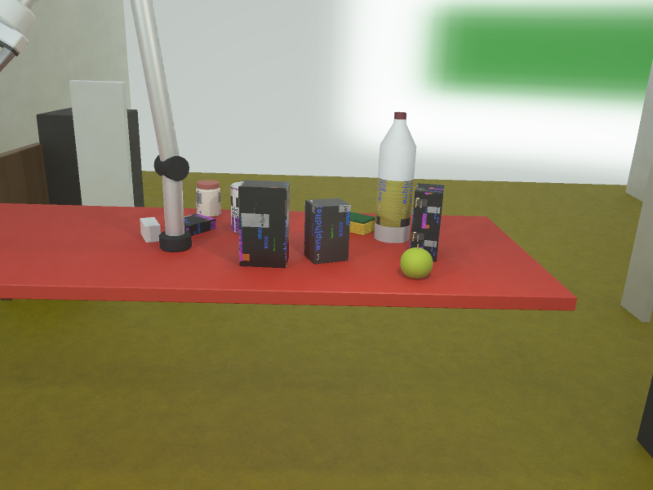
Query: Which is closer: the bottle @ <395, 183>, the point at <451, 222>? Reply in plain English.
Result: Of the bottle @ <395, 183> and the point at <451, 222>, the one in front from the camera's view is the bottle @ <395, 183>.
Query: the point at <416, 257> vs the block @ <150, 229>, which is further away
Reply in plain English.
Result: In terms of distance to the camera, between the point at <416, 257> and the block @ <150, 229> the larger belongs to the block @ <150, 229>.
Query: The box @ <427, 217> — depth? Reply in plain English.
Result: The box @ <427, 217> is at a depth of 4.0 ft.
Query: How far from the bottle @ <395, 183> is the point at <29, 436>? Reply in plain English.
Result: The 3D distance between the point at <29, 436> and the bottle @ <395, 183> comes to 4.6 ft.
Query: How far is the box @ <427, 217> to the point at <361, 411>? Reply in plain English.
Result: The distance from the box @ <427, 217> to the point at <361, 411> is 3.2 ft.
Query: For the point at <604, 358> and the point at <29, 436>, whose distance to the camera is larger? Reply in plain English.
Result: Between the point at <604, 358> and the point at <29, 436>, the more distant from the lens is the point at <604, 358>.
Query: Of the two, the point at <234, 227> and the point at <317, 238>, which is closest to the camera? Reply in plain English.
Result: Between the point at <317, 238> and the point at <234, 227>, the nearer to the camera turns out to be the point at <317, 238>.
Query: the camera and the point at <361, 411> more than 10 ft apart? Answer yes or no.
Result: No.
